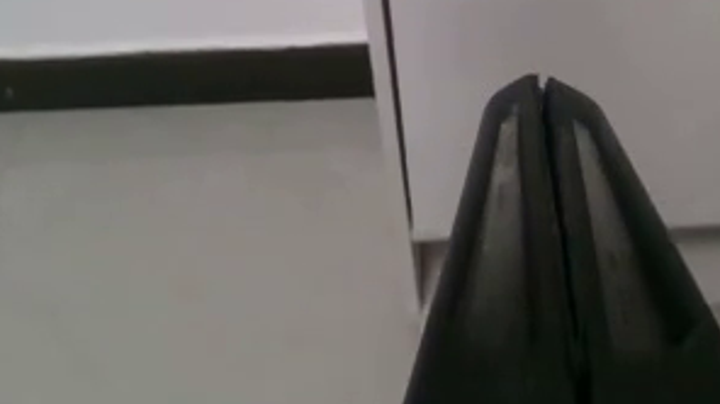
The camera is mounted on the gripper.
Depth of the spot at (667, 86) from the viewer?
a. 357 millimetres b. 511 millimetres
a
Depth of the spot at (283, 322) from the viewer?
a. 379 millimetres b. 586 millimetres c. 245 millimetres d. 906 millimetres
b
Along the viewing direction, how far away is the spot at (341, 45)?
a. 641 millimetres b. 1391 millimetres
a
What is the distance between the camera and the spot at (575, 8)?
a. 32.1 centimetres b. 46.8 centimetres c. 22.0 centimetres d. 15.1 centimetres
a
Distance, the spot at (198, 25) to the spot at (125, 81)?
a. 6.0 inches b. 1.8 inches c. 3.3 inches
c
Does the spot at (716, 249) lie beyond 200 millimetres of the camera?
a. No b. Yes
b
